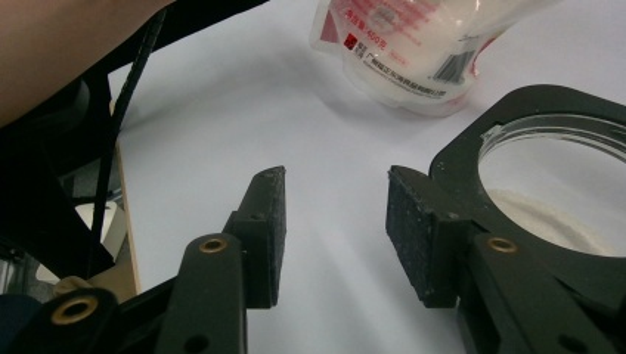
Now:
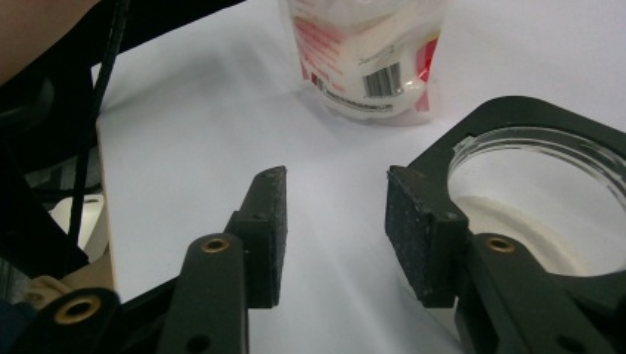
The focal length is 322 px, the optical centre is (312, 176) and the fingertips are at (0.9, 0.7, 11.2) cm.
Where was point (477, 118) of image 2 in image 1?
[504, 107]
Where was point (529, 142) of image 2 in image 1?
[558, 130]
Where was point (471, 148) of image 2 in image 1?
[500, 136]
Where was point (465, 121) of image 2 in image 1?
[493, 109]
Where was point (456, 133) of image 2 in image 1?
[484, 121]
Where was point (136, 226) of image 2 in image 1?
[156, 226]
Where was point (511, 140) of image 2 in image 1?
[540, 129]
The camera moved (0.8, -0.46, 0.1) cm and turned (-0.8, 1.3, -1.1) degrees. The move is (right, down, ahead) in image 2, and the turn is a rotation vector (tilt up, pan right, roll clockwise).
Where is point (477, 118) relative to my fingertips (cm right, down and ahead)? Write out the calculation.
Same point in image 1: (504, 107)
Lens distortion: small
With the camera's turn undone = (504, 107) rotated by (0.8, -1.3, 1.1) degrees = (496, 107)
Disparity in x = 496 - 477 = 19 px
Pixels from centre = 496 - 312 = 184 px
Depth = (focal length × move right - pixels from centre × move ahead) / disparity = (322 × 0.8 - 184 × 0.1) / 19 = (257.6 - 18.4) / 19 = 239.2 / 19 = 12.6 cm
Right of the camera = (x - centre x) × depth / focal length = (477 - 312) × 12.6 / 322 = 6.5 cm
Down from the camera = (y - centre y) × depth / focal length = (118 - 176) × 12.6 / 322 = -2.3 cm
Offset = (right, down, depth) - fingertips = (6.5, -2.3, 12.6) - (0.9, 0.7, 11.2) = (5.6, -3.0, 1.4) cm
Between the fingers? no
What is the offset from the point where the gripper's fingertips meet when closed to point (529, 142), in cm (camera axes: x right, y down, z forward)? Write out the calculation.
Same point in image 1: (558, 130)
Lens distortion: small
With the camera's turn undone = (558, 130) rotated by (0.8, -1.3, 1.1) degrees = (548, 131)
Disparity in x = 548 - 529 = 19 px
Pixels from centre = 548 - 312 = 236 px
Depth = (focal length × move right - pixels from centre × move ahead) / disparity = (322 × 0.8 - 236 × 0.1) / 19 = (257.6 - 23.6) / 19 = 234 / 19 = 12.3 cm
Right of the camera = (x - centre x) × depth / focal length = (529 - 312) × 12.3 / 322 = 8.3 cm
Down from the camera = (y - centre y) × depth / focal length = (142 - 176) × 12.3 / 322 = -1.3 cm
Offset = (right, down, depth) - fingertips = (8.3, -1.3, 12.3) - (0.9, 0.7, 11.2) = (7.4, -2.0, 1.1) cm
Between the fingers? no
